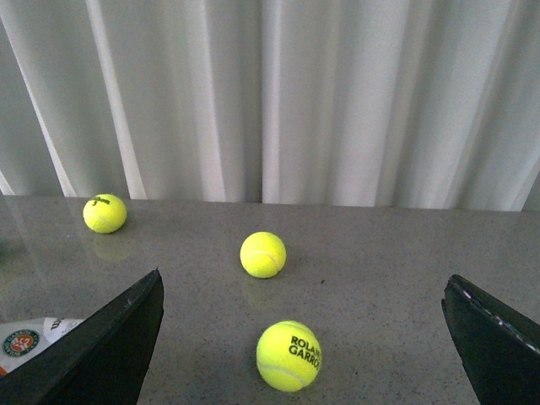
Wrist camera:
How far from the camera would you say the spot at (207, 256) is?
=> The scene depth at the spot at (207, 256) is 21.7 inches.
How far from the camera would you say the spot at (463, 68) is?
=> The scene depth at the spot at (463, 68) is 21.9 inches.
How far from the camera would you say the spot at (41, 62) is?
=> The scene depth at the spot at (41, 62) is 22.4 inches.
How far from the camera would you say the spot at (233, 97) is?
=> The scene depth at the spot at (233, 97) is 23.7 inches.
How far from the camera would you say the spot at (66, 99) is?
=> The scene depth at the spot at (66, 99) is 24.4 inches.
